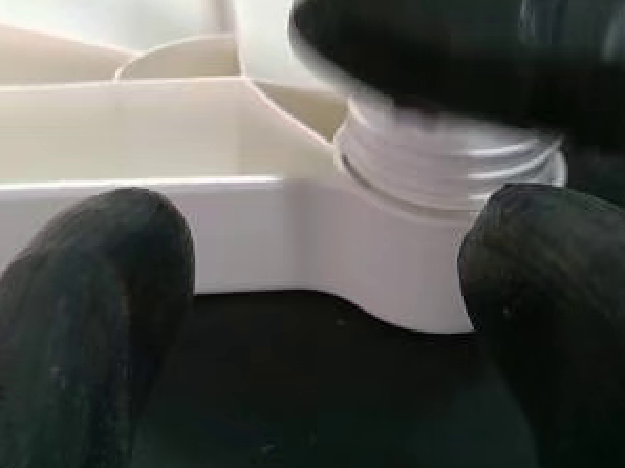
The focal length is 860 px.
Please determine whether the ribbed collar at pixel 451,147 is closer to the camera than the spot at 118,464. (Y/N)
N.
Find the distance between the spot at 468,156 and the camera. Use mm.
The depth is 160mm.
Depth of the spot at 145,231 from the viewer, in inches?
The camera is 4in from the spot at 145,231.
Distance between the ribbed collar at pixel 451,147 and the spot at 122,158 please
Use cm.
approx 7cm
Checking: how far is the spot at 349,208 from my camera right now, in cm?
Depth: 18cm.
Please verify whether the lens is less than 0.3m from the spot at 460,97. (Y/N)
Y.
